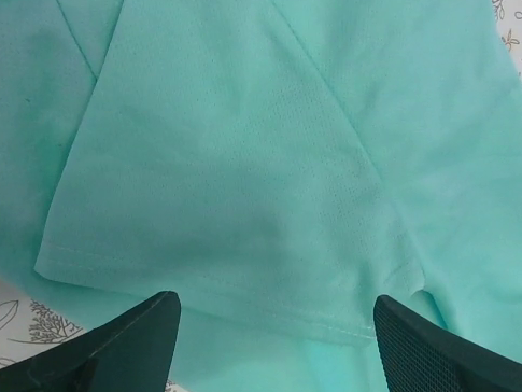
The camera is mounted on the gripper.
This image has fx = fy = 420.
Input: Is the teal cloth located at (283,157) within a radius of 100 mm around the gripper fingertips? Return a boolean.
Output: true
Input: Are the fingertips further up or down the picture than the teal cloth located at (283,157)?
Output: down
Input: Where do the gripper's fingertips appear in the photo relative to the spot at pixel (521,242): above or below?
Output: below
